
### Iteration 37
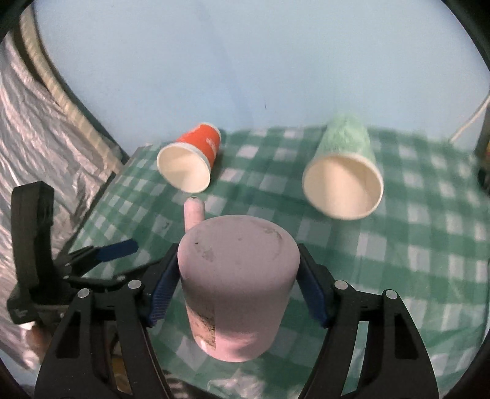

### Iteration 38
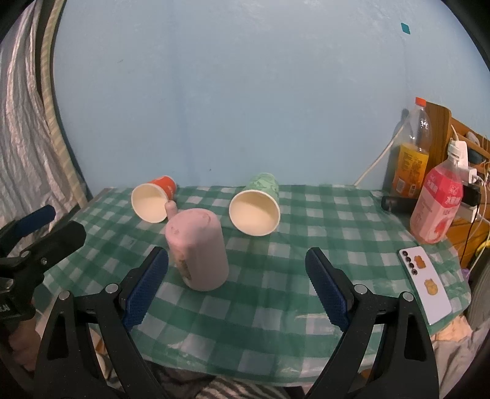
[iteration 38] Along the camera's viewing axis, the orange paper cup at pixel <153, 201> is 0.384 m out.
